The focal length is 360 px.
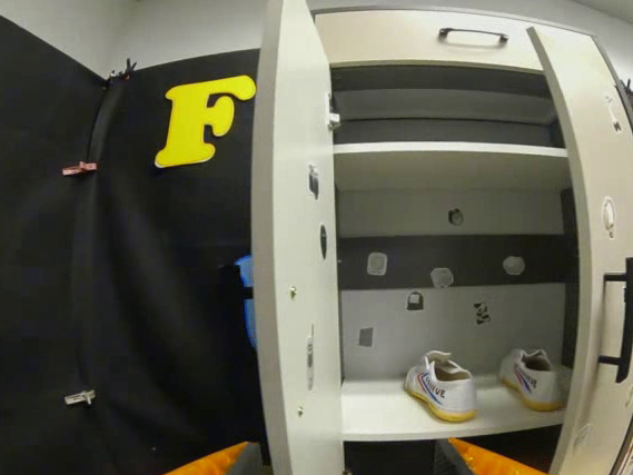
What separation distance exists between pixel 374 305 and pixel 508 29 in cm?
66.6

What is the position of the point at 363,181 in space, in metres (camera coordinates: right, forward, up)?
(0.087, 0.665, 0.121)

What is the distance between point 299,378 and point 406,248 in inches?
20.41

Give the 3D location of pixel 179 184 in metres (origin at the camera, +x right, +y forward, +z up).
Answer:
(-0.380, 0.932, 0.176)

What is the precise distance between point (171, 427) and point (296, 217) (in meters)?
0.932

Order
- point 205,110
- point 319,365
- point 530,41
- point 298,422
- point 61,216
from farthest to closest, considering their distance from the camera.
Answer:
point 205,110, point 61,216, point 530,41, point 319,365, point 298,422

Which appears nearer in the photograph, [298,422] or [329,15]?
[298,422]

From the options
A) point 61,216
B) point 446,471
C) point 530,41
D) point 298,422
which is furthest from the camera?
point 61,216

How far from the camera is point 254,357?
864 mm

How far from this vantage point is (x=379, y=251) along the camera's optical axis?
0.719m

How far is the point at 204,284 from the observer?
89.4cm

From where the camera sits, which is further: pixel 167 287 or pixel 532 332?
pixel 167 287

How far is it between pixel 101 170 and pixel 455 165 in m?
0.974

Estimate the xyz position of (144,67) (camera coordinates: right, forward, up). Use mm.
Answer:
(-619, 1033, 710)

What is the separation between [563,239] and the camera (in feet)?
2.136

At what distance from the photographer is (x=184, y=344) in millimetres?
868

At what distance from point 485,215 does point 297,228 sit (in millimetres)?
563

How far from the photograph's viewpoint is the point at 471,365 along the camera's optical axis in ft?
2.166

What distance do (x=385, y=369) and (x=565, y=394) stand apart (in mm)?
384

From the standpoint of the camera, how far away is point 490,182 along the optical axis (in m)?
0.643

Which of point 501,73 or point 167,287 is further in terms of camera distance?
point 167,287

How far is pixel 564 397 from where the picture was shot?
1.279ft

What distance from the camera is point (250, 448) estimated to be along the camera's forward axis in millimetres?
129
